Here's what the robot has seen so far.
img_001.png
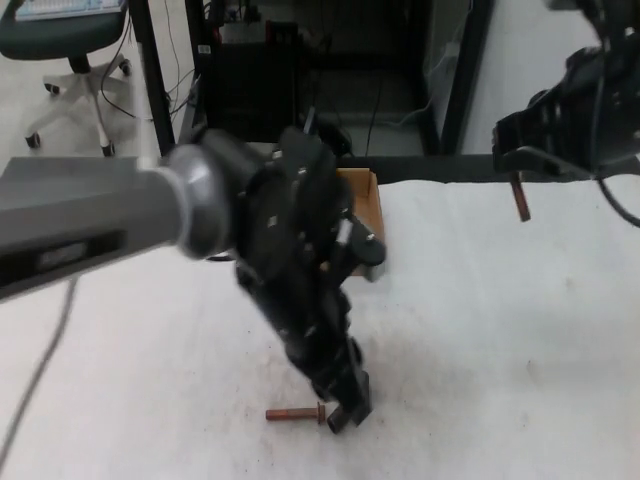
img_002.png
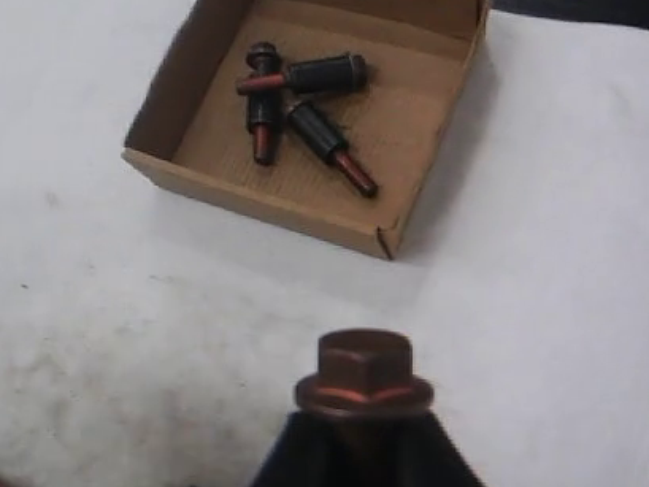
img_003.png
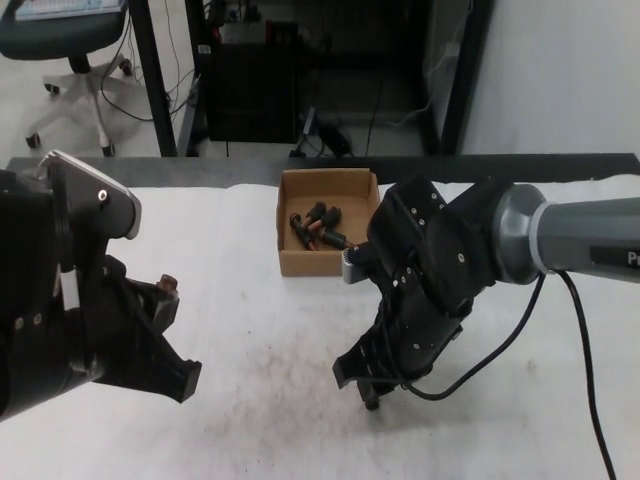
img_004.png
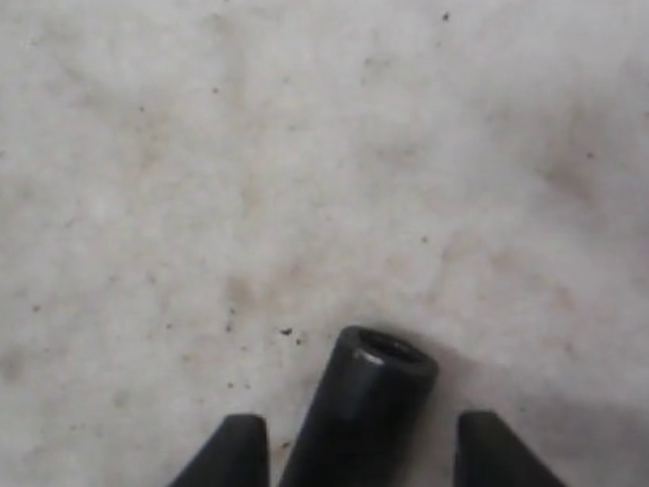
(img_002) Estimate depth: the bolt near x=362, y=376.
approximately 108 millimetres

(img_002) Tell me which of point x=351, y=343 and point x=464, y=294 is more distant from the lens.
point x=464, y=294

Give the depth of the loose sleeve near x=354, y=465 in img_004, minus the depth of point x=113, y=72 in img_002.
-372 millimetres

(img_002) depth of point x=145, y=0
approximately 515 millimetres

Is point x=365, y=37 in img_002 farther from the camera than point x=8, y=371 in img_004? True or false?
true

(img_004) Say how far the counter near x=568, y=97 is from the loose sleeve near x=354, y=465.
approximately 70 millimetres

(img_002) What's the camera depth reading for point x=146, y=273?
approximately 438 millimetres

